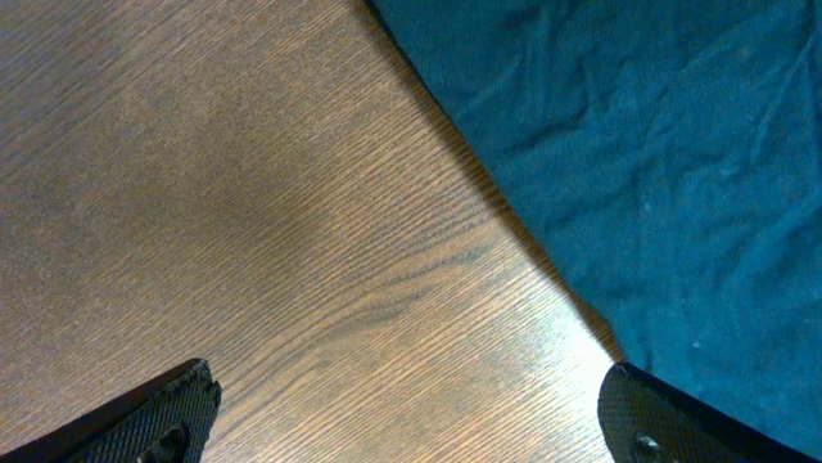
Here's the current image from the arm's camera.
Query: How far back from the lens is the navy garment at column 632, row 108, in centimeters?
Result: ~18.5 cm
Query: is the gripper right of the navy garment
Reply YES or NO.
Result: NO
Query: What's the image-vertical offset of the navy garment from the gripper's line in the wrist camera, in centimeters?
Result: 4.4 cm up
